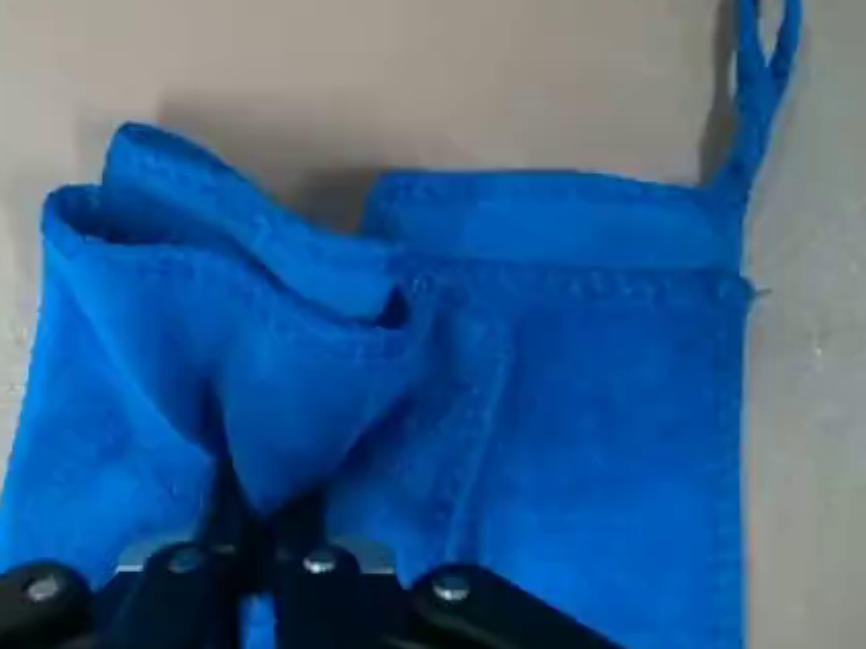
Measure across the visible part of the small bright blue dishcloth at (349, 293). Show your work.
Actual span ~ 13.8 cm
Opposite edges: (43, 267), (745, 328)
Span in pixels = sqrt((745 - 43)**2 + (328 - 267)**2) = 705 px
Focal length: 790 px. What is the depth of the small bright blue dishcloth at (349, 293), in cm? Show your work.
Depth = focal length * actual span / span in pixels = 790 * 13.8 / 705 = 15.5 cm
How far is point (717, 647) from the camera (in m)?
0.155
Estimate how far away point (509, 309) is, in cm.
15.7
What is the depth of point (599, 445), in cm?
15.5
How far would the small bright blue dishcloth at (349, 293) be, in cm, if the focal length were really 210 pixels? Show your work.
Depth = focal length * actual span / span in pixels = 210 * 13.8 / 705 = 4.1 cm
